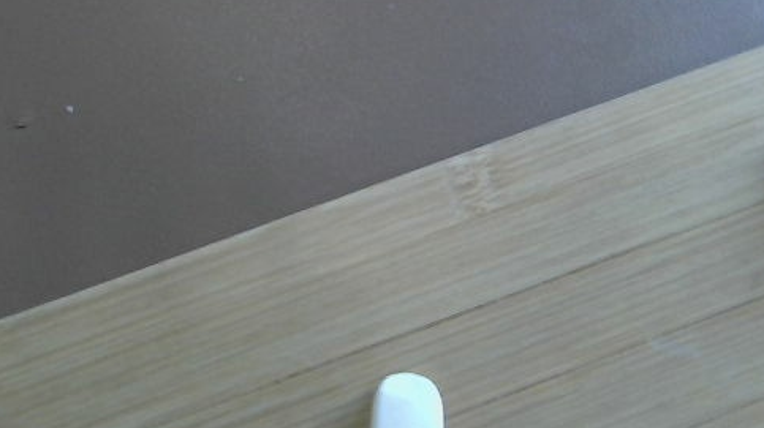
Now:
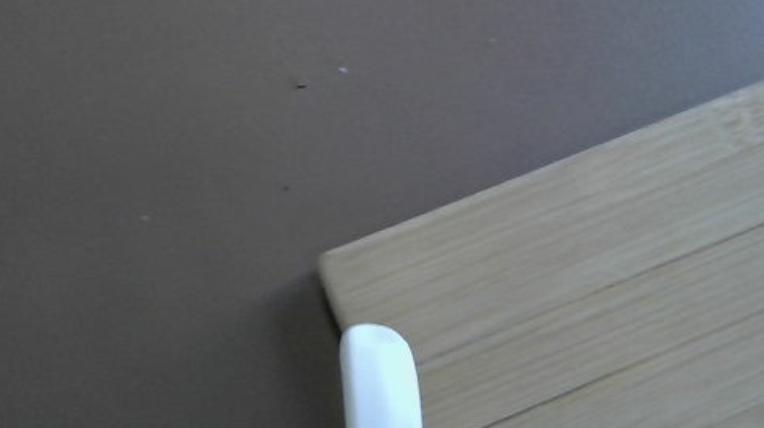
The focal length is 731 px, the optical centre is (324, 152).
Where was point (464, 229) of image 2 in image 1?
[141, 302]
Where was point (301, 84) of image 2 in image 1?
[20, 123]
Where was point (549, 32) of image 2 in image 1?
[302, 71]
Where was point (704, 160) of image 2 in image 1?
[427, 228]
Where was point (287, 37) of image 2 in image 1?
[14, 69]
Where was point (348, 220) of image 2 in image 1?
[43, 281]
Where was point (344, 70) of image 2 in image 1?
[69, 108]
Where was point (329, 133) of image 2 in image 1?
[41, 180]
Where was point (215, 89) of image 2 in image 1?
out of view
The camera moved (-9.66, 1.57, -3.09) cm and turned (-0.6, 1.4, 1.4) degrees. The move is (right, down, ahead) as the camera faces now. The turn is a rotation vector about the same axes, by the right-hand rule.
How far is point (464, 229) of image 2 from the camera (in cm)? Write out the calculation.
Same point in image 1: (141, 302)
Lens distortion: small
Without the rotation = (141, 302) rotated by (0.6, -1.4, -1.4) degrees = (126, 300)
Shift in x = 126 - 464 = -338 px
Pixels from centre = 126 - 324 = -198 px
Depth = (focal length × move right - pixels from centre × move ahead) / shift = (731 × (-9.66) - (-198) × (-3.09)) / (-338) = (-7061.46 - 611.82) / (-338) = -7673.28 / (-338) = 22.7 cm
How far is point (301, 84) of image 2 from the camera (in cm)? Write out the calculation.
Same point in image 1: (20, 123)
Lens distortion: small
Without the rotation = (20, 123) rotated by (0.6, -1.4, -1.4) degrees = (-2, 123)
Shift in x = -2 - 301 = -303 px
Pixels from centre = -2 - 324 = -326 px
Depth = (focal length × move right - pixels from centre × move ahead) / shift = (731 × (-9.66) - (-326) × (-3.09)) / (-303) = (-7061.46 - 1007.34) / (-303) = -8068.8 / (-303) = 26.6 cm
